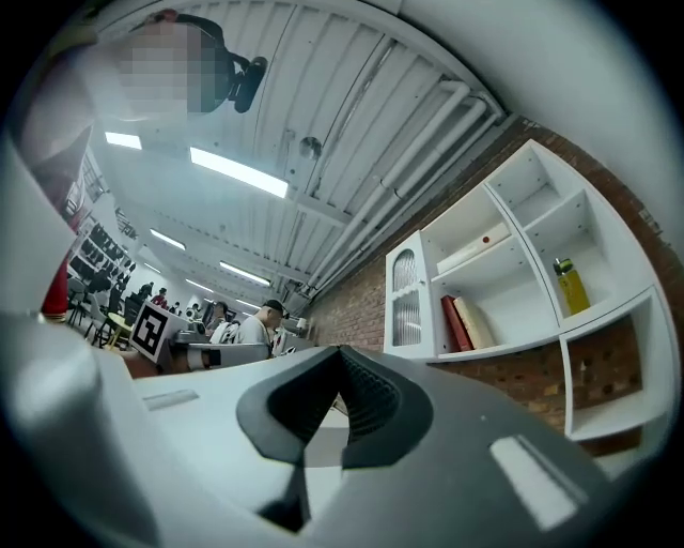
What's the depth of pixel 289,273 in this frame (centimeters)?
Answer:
Its depth is about 343.6 cm.
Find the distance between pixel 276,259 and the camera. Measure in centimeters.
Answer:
Around 328.5 cm.
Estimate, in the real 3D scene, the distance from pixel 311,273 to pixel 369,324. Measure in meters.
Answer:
I'd say 2.296 m.
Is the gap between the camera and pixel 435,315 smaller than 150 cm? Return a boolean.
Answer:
True
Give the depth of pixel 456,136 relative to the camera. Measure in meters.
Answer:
About 0.764 m.
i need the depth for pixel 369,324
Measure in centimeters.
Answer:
About 151.0 cm from the camera.
